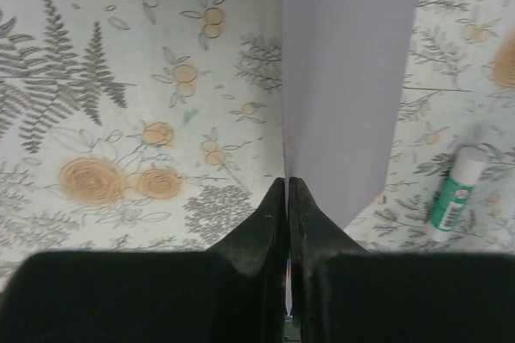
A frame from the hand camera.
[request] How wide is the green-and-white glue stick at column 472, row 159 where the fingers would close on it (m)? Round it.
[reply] 0.02 meters
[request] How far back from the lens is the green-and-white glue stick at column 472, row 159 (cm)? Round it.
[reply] 26 centimeters
